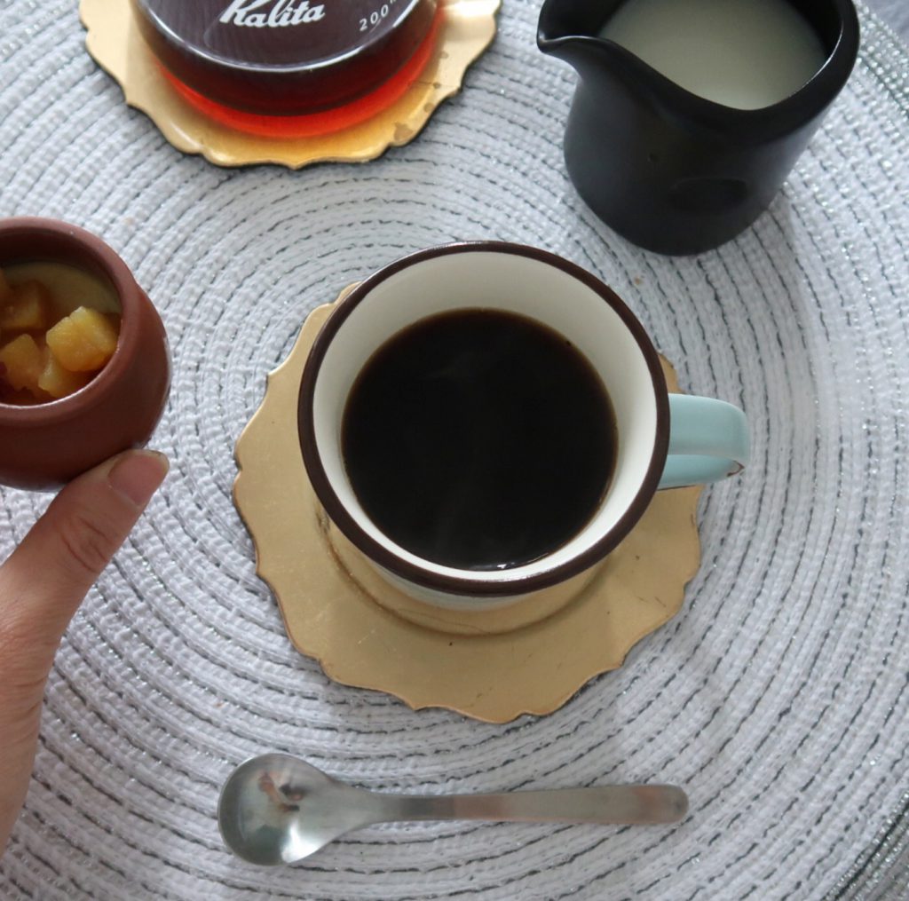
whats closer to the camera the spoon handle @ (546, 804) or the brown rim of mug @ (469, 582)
the brown rim of mug

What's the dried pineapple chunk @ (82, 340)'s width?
approximately 0.014 m

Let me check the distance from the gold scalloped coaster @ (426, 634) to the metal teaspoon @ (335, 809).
approximately 0.047 m

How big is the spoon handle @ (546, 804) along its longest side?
approximately 0.074 m

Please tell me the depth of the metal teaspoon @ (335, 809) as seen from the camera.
approximately 0.336 m

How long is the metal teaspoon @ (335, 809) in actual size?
approximately 0.112 m

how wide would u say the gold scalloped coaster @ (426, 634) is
approximately 0.104 m

